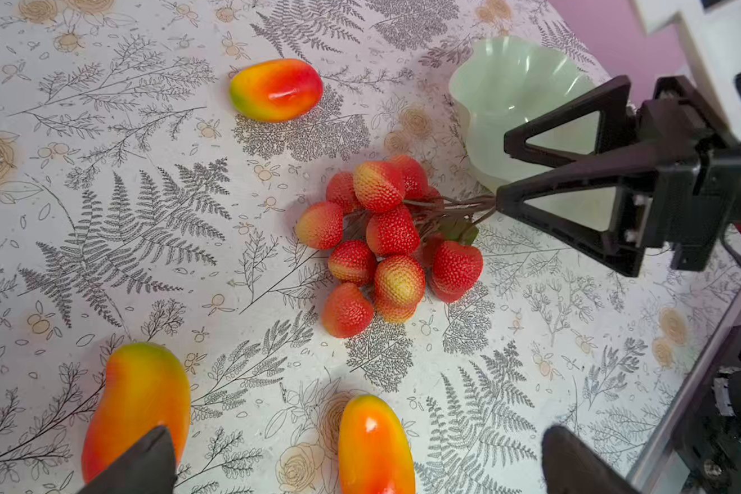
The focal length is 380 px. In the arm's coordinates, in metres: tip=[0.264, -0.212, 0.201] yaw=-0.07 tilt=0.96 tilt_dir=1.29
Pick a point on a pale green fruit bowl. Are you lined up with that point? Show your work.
Pale green fruit bowl: at (518, 78)
Spot straight below the gripper: (279, 437)
Error right in the image ~ 0.225 m
Error up in the image ~ 0.326 m
Image right, in the arm's axes = (cos(yaw), sin(yaw)) = (cos(-0.07), sin(-0.07)) = (0.998, -0.070)
Image up, in the arm's axes = (-sin(yaw), cos(yaw)) = (0.070, 0.998)
Move = error right * image right + error up * image up = 0.225 * (0.998, -0.070) + 0.326 * (0.070, 0.998) = (0.247, 0.310) m
New position = tip + move = (0.264, -0.212) + (0.247, 0.310) = (0.511, 0.098) m
Length of the move = sqrt(0.247**2 + 0.310**2) = 0.396 m
Lined up (within 0.02 m)? 0.396 >= 0.02, so no
